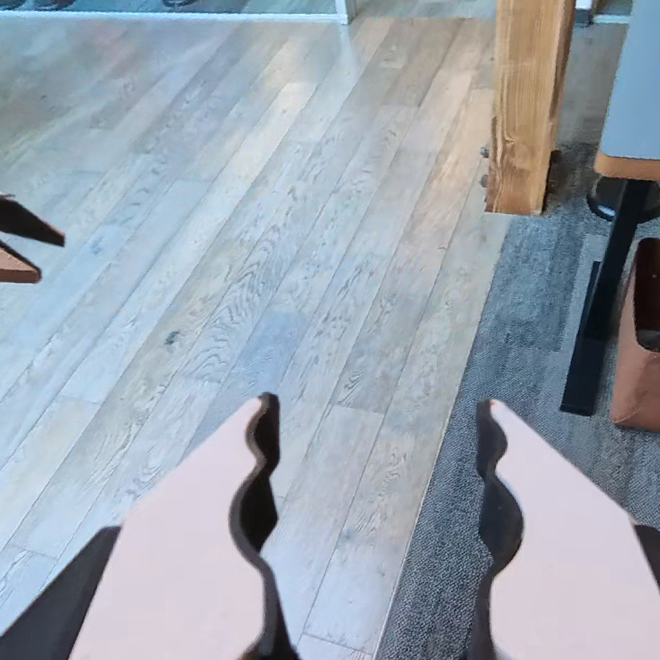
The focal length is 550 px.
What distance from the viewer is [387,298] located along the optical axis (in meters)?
1.786

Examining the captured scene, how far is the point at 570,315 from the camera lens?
5.273 feet

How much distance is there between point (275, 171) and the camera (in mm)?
2393

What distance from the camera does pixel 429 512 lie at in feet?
4.105

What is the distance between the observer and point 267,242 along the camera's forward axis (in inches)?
82.43

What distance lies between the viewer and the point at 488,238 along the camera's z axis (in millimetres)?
1896

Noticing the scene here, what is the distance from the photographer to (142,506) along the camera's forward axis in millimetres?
96

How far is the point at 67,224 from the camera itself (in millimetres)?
2399

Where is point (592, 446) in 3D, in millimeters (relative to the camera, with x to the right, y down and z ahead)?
(665, 290, 1298)

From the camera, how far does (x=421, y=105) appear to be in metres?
2.536
